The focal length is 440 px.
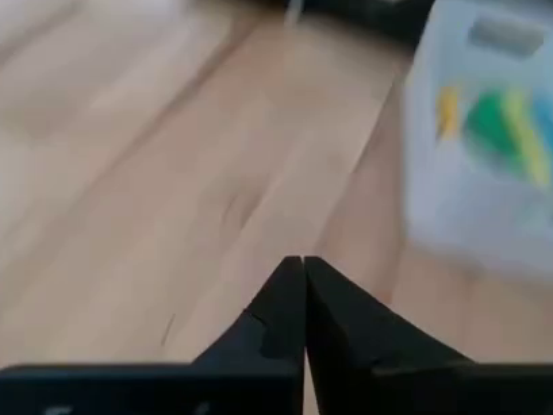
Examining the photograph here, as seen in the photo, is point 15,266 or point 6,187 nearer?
point 15,266

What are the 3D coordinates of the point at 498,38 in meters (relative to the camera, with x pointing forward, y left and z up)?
(0.346, -0.175, 0.133)

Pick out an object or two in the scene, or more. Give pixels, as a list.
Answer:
- clear bin (506, 221)

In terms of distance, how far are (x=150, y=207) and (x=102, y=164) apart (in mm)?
45

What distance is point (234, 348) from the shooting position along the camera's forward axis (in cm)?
6.3

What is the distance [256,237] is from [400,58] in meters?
0.247

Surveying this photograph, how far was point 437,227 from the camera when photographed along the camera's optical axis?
256 millimetres

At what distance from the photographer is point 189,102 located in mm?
313

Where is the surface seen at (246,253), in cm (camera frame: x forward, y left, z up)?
(24.2, 1.7, -2.5)

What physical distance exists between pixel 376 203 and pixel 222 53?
0.595 feet

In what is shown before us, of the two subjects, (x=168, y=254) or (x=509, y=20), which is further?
(x=509, y=20)

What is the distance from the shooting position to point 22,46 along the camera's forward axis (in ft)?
1.052

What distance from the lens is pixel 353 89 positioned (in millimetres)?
356

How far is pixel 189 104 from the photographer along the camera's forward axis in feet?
1.021

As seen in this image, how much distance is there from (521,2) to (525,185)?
0.662ft

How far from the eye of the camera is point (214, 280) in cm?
22.8

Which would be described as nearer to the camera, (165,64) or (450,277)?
(450,277)

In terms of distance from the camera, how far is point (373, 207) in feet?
0.917
